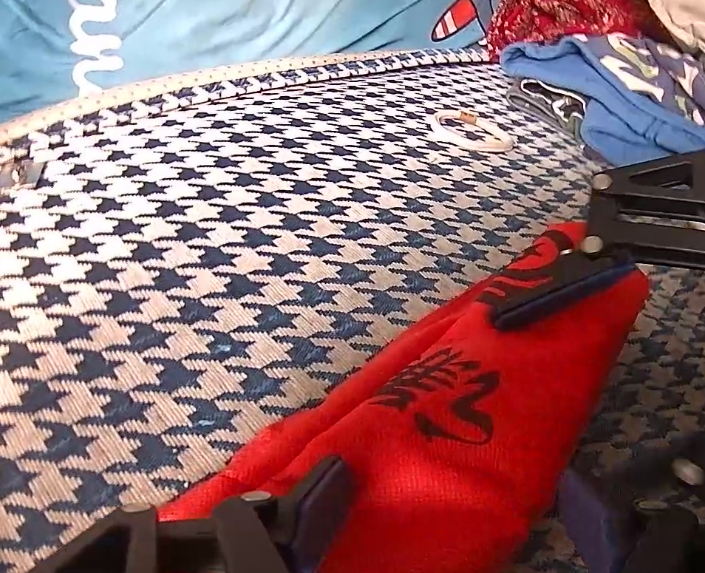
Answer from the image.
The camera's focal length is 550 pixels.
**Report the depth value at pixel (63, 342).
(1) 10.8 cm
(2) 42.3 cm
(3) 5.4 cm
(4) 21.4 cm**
4

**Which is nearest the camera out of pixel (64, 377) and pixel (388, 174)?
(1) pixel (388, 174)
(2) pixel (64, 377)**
2

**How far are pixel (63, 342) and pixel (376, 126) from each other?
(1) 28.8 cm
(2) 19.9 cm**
1

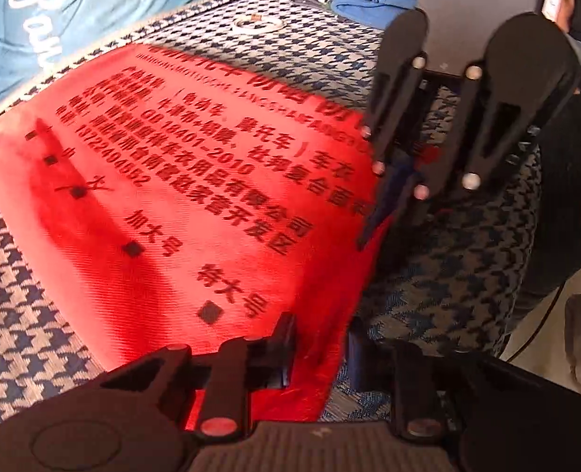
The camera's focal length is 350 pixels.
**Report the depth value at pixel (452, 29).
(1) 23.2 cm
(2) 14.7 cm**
2

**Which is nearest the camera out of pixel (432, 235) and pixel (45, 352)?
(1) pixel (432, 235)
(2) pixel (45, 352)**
2

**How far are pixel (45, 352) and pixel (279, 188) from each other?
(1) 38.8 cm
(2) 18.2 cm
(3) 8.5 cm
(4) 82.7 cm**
2

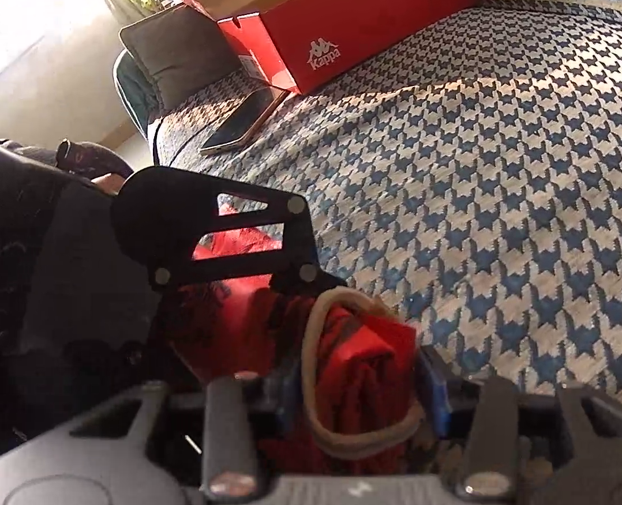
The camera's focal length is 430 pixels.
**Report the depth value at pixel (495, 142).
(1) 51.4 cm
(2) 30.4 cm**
2

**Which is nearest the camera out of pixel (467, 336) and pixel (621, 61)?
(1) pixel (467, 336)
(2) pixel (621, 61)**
1

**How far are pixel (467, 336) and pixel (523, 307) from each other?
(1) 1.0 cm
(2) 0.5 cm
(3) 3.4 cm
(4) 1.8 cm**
3

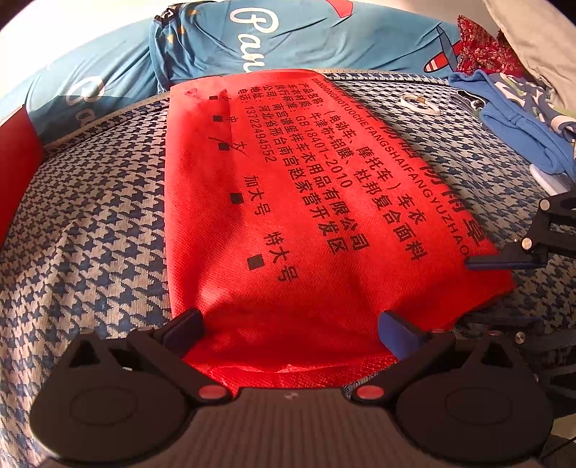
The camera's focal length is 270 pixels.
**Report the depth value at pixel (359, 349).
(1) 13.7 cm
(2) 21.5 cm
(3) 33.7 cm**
1

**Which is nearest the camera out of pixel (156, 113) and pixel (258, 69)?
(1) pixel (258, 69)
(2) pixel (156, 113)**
2

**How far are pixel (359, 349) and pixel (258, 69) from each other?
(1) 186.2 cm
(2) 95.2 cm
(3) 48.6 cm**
3

